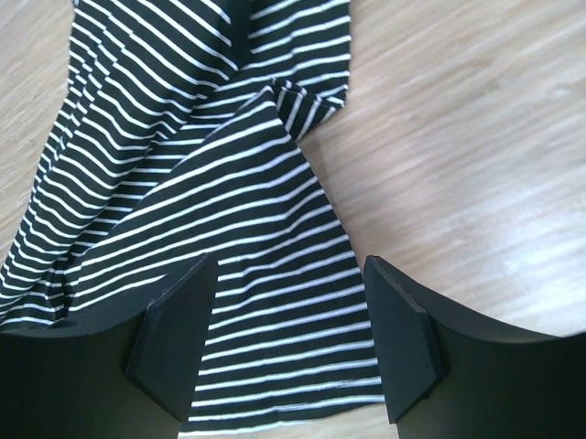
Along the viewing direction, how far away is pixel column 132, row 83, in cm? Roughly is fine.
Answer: 20cm
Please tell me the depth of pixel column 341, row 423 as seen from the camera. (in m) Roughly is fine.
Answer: 0.20m
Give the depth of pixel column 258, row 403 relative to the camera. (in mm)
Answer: 215mm
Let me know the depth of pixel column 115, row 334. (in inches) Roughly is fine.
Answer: 3in
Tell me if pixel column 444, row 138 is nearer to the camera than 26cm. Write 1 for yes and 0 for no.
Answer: 1
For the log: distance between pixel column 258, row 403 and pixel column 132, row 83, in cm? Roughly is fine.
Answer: 20cm
